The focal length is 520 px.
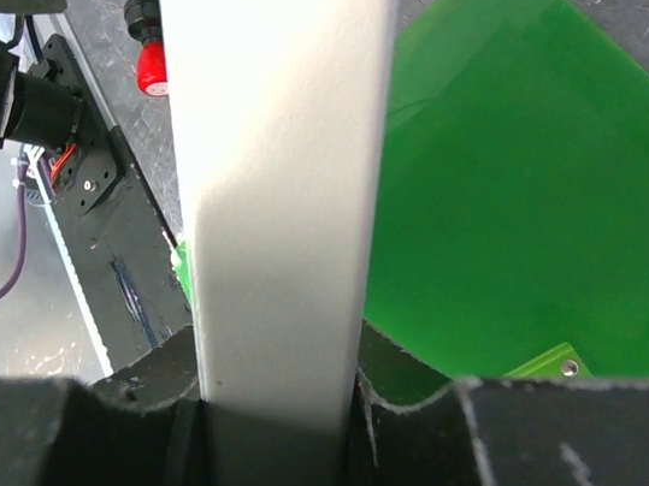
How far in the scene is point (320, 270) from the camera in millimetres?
69

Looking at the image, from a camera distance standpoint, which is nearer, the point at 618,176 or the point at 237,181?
the point at 237,181

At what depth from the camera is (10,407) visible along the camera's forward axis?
4.0cm

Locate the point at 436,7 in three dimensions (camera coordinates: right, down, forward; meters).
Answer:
(0.067, -0.143, 0.316)

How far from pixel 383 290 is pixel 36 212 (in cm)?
39.2

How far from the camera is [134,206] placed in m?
0.439

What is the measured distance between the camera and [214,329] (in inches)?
2.82

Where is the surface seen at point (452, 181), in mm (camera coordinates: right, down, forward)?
(73, -36, 305)

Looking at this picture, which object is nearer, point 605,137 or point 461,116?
point 605,137

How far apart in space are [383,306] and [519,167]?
0.201 metres

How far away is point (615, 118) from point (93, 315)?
0.420 meters

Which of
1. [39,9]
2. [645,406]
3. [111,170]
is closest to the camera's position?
[645,406]

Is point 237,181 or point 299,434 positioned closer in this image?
point 237,181

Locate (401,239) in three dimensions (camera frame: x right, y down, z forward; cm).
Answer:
(4.5, -0.2, 31.7)

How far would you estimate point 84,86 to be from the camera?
48.3 cm

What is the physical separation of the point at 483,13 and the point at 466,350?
0.628 ft

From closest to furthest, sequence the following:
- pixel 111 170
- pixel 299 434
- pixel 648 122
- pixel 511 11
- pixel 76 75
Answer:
pixel 299 434, pixel 648 122, pixel 511 11, pixel 111 170, pixel 76 75

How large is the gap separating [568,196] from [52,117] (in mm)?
419

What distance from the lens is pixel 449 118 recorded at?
0.308m

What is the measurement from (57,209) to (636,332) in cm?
48.1

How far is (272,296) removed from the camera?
70 millimetres

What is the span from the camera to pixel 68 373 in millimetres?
77

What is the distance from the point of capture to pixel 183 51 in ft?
0.178
